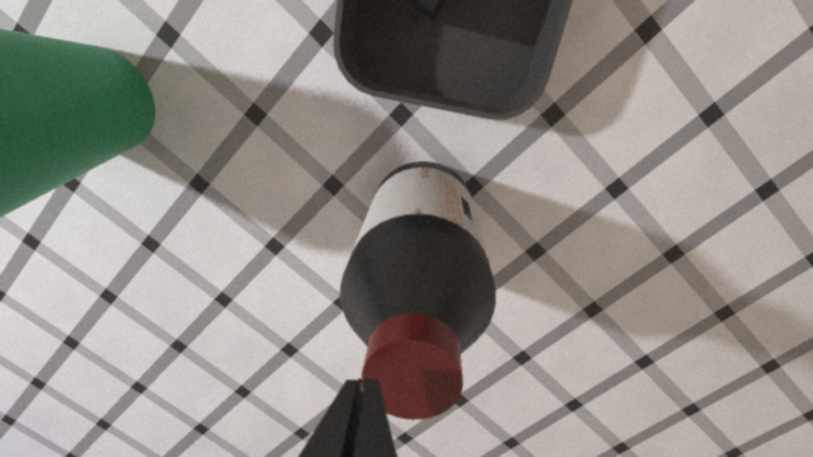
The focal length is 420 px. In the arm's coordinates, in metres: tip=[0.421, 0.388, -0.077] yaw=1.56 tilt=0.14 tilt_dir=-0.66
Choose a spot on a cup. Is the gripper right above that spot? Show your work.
Cup: at (64, 113)
Where the gripper would land: (370, 370)
Error right in the image ≈ -0.135 m
Error up in the image ≈ 0.064 m
Image right, in the arm's axes = (cos(yaw), sin(yaw)) = (cos(1.56), sin(1.56)) = (0.011, 1.000)
Image up, in the arm's axes = (-sin(yaw), cos(yaw)) = (-1.000, 0.011)
Move = error right · image right + error up · image up = -0.135 · (0.011, 1.000) + 0.064 · (-1.000, 0.011) = (-0.065, -0.134) m
Target = tip + move = (0.421, 0.388) + (-0.065, -0.134) = (0.356, 0.254) m
Distance to move = √((-0.065)² + (-0.134)²) = 0.149 m
Lined up (within 0.02 m)? 0.149 ≥ 0.02, so no
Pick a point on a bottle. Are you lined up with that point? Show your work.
Bottle: at (418, 288)
Where the gripper would land: (370, 370)
Error right in the image ≈ 0.014 m
Error up in the image ≈ 0.014 m
Image right, in the arm's axes = (cos(yaw), sin(yaw)) = (cos(1.56), sin(1.56)) = (0.011, 1.000)
Image up, in the arm's axes = (-sin(yaw), cos(yaw)) = (-1.000, 0.011)
Move = error right · image right + error up · image up = 0.014 · (0.011, 1.000) + 0.014 · (-1.000, 0.011) = (-0.014, 0.014) m
Target = tip + move = (0.421, 0.388) + (-0.014, 0.014) = (0.407, 0.402) m
Distance to move = √((-0.014)² + 0.014²) = 0.01980 m
Lined up (within 0.02 m)? 0.01980 < 0.02, so yes
